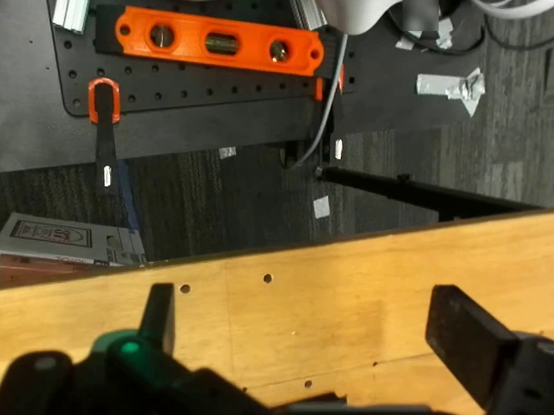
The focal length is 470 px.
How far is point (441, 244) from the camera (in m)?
0.484
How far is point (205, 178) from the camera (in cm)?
127.6
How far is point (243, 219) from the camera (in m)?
1.337
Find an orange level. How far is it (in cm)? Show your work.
Position in the image: (138, 31)
Edges: (97, 27), (323, 53)
Size in the image = sqrt((323 - 97)^2 + (53 - 27)^2) = 227 px
Physical size: about 21.9 cm
Distance = focal length * physical size / size in the image = 470 * 21.9 / 227 = 45.3 cm
